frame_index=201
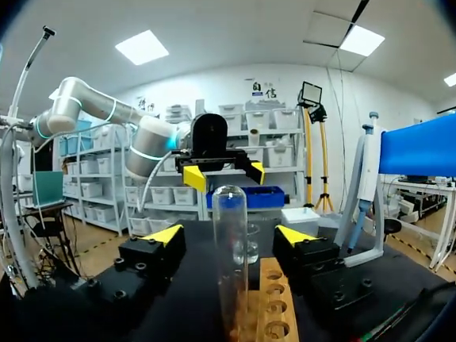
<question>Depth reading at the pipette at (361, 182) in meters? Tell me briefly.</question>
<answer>Around 0.19 metres.</answer>
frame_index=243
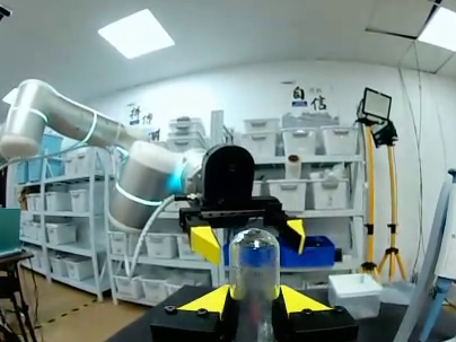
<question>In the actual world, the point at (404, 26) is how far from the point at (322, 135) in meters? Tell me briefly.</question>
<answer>Just about 1.47 metres.</answer>
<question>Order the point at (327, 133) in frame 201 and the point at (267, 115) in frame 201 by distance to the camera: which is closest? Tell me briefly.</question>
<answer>The point at (267, 115) in frame 201.</answer>
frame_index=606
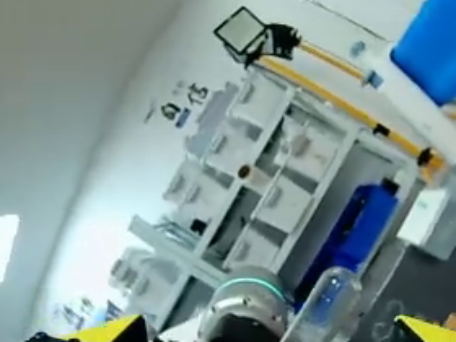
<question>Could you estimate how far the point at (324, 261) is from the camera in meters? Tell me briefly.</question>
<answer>That's 2.13 metres.</answer>
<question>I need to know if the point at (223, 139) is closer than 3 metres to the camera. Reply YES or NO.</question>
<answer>YES</answer>
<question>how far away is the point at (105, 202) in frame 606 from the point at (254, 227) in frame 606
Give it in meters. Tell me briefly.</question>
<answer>I'd say 1.36 metres.</answer>
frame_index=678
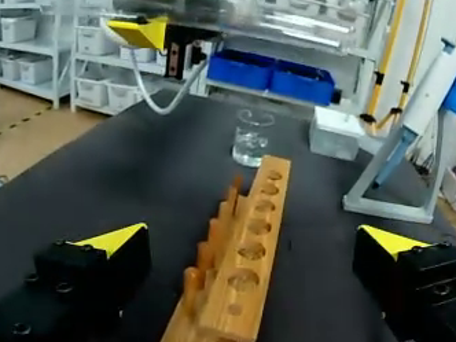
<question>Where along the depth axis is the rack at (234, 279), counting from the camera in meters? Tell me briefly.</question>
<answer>Approximately 0.19 metres.</answer>
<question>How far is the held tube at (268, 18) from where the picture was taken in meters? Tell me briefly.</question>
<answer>Roughly 0.14 metres from the viewpoint.</answer>
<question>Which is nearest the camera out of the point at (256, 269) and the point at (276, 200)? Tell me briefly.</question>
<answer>The point at (256, 269) is closer.</answer>
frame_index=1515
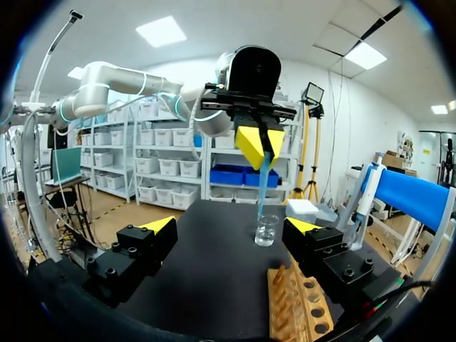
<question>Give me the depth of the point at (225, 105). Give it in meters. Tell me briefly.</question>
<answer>About 0.19 metres from the camera.</answer>
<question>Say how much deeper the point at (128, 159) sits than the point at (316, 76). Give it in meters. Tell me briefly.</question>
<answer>Just about 0.41 metres.</answer>
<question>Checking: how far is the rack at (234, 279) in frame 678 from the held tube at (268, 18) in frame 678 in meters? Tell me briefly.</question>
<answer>Close to 0.17 metres.</answer>
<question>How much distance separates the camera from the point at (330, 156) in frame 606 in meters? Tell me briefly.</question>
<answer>Around 1.83 metres.</answer>
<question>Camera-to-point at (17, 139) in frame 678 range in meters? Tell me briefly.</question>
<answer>Estimated at 1.79 metres.</answer>
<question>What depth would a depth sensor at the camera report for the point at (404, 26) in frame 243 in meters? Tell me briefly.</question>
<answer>About 1.48 metres.</answer>
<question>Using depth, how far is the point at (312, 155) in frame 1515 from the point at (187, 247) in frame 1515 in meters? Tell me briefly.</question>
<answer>About 2.36 metres.</answer>
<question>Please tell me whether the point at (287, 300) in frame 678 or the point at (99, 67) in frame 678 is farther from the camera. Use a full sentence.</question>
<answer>The point at (99, 67) in frame 678 is the more distant one.</answer>
